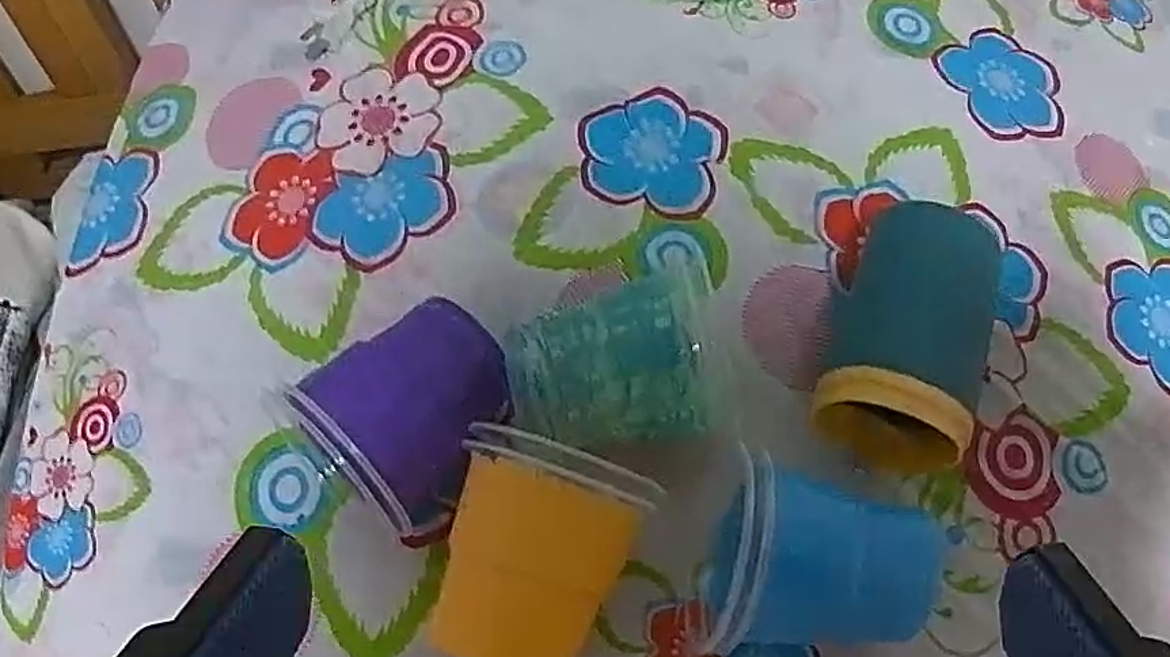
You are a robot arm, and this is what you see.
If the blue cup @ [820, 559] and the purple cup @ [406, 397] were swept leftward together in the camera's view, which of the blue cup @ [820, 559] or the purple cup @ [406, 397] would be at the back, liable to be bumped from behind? the blue cup
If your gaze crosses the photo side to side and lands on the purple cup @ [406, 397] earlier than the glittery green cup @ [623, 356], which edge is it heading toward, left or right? right
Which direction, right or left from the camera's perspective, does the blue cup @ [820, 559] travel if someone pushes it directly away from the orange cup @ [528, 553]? right
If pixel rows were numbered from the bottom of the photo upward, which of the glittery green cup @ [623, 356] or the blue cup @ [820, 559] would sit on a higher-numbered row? the glittery green cup
